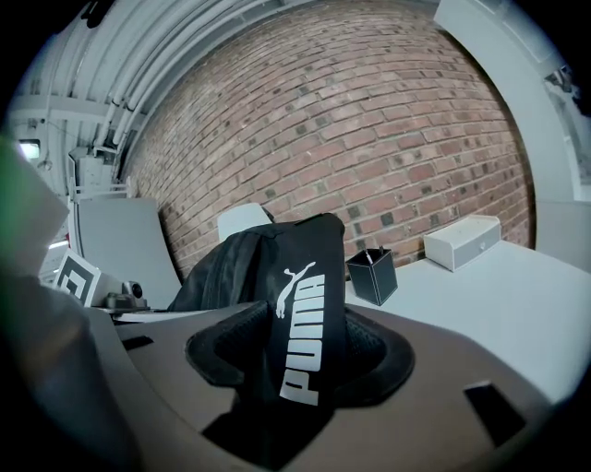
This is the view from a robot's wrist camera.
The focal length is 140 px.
- What's the camera depth reading for the black pen cup at 371,276 in metres? Use a full sentence.
- Measured from the camera, the black pen cup at 371,276 is 0.282 m away.
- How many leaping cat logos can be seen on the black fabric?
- One
- Determine the distance from the point at 378,203 to the point at 207,117. In metres, please. Use a full sentence.
- The 3D distance between the point at 378,203 and the point at 207,117 comes to 0.909 m.
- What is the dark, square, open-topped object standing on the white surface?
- A pen holder
- What's the distance between the point at 191,173 and the black pen cup at 371,276 in metres? Use a full sentence.
- The actual distance between the point at 191,173 and the black pen cup at 371,276 is close to 0.906 m.
- What depth would a depth sensor at the camera report for the point at 207,117 in metres? Use a full sentence.
- The point at 207,117 is at a depth of 0.525 m.
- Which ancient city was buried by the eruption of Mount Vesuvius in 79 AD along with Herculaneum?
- Pompeii was buried along with Herculaneum when Vesuvius erupted in 79 AD.
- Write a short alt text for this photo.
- A fisheye view of a gripper at a white desk, with a black item bearing a sports logo in front of a brick wall.
